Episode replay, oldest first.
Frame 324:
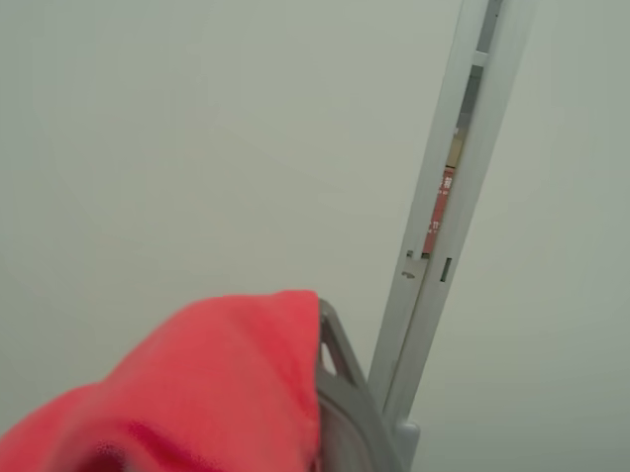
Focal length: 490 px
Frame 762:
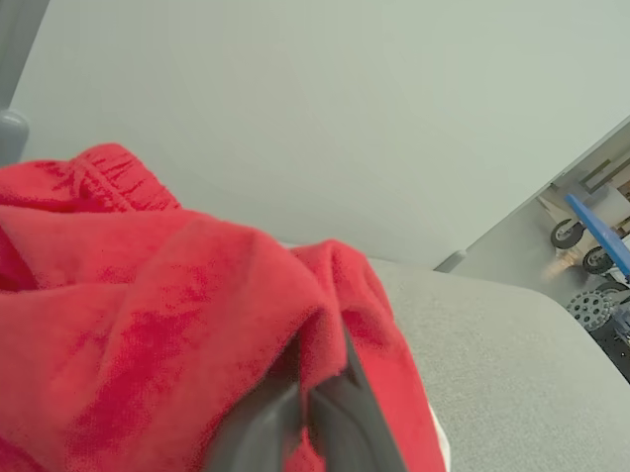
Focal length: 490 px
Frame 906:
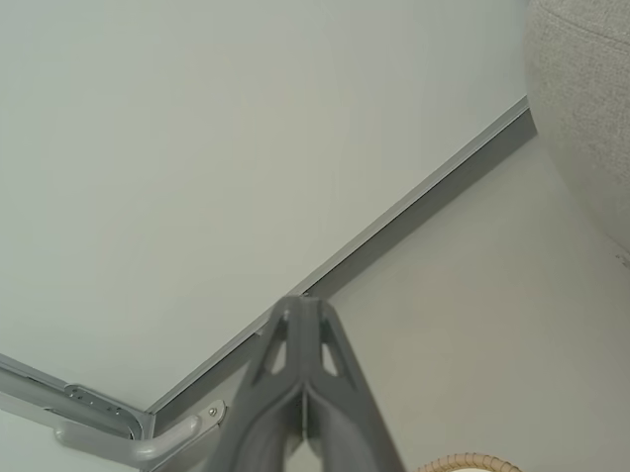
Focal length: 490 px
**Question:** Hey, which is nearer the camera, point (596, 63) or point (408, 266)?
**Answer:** Point (596, 63) is in front.

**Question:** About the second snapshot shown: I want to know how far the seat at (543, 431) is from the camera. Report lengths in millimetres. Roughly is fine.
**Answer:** 398 millimetres.

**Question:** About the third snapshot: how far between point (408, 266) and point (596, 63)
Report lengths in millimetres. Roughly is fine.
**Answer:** ~463 millimetres

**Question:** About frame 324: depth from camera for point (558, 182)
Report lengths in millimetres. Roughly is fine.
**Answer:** It's 612 millimetres away.

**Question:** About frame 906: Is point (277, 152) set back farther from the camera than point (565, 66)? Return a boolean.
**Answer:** True

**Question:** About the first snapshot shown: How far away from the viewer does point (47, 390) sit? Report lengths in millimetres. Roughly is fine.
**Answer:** It's 589 millimetres away.

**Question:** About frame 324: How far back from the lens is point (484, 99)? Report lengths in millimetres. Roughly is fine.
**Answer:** 575 millimetres or so.

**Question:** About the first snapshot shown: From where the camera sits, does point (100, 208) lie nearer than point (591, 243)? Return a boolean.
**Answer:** True

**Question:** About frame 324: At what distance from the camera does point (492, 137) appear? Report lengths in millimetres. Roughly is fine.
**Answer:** It's roughly 590 millimetres from the lens.

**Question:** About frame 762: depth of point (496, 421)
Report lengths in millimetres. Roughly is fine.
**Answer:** It's about 363 millimetres away.

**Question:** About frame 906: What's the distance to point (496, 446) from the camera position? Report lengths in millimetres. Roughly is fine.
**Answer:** The camera is 480 millimetres from point (496, 446).

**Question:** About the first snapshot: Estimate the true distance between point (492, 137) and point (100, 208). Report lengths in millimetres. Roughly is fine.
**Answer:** It comes to 465 millimetres.

